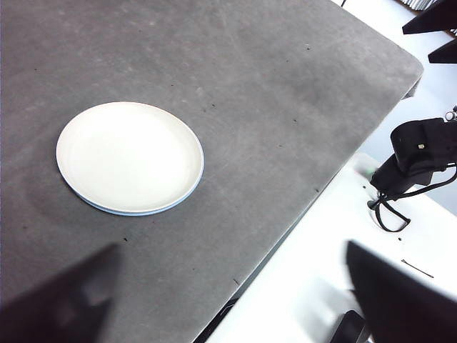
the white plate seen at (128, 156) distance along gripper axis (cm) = 37.2
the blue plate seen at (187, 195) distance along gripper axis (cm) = 33.5
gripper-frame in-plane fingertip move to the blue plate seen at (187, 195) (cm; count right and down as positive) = [-7.0, 13.1]
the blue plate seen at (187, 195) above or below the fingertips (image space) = above
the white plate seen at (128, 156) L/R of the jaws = left
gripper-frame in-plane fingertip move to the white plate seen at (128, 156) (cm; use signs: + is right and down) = [-16.3, 8.2]
